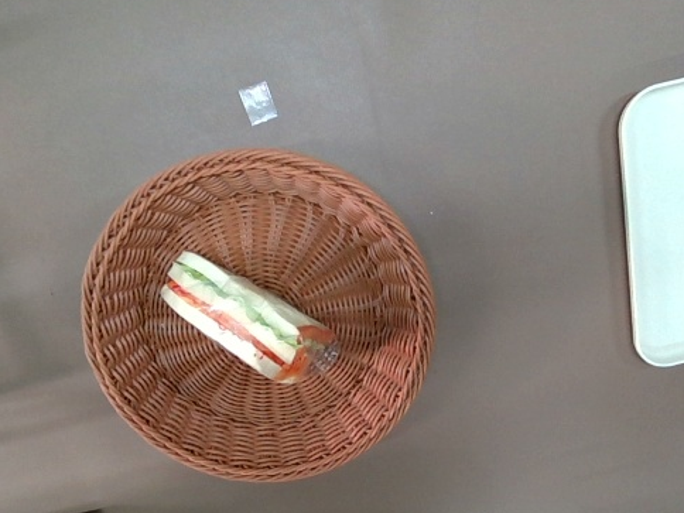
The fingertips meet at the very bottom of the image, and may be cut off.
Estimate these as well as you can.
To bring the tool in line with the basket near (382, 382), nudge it right.
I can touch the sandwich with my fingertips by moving 0.06 m left, 0.02 m up and 0.25 m forward.
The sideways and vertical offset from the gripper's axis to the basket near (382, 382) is 0.05 m right and 0.06 m down.
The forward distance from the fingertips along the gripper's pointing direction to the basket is 0.34 m.
